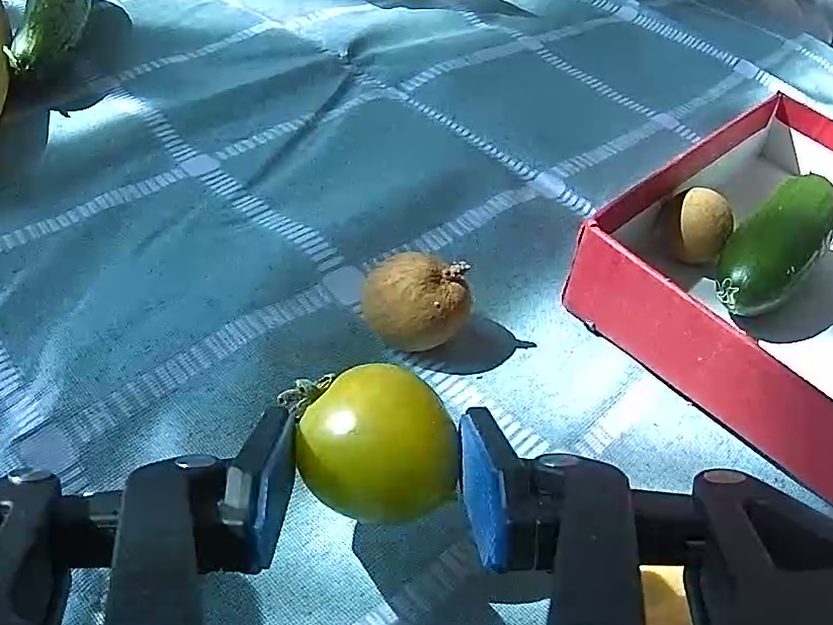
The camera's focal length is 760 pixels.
The yellow-green tomato at pixel (380, 454) is where the box at pixel (807, 385) has to end up. Which way does it move, left or right?
left
Pretend the robot grabs the small brown fruit at pixel (413, 298) and brings it to the box at pixel (807, 385). Does the gripper carry it left or right in the frame?
right
Down or up in the picture: which way must the small brown fruit at pixel (413, 298) go to end up at the yellow-green tomato at pixel (380, 454)?
down
Fingers open to 2 cm. Is the small brown fruit at pixel (413, 298) narrow enough for them?
no
In this wrist-camera image, is the yellow-green tomato at pixel (380, 454) closer to the camera than the small brown fruit at pixel (413, 298) or farther from it?
closer
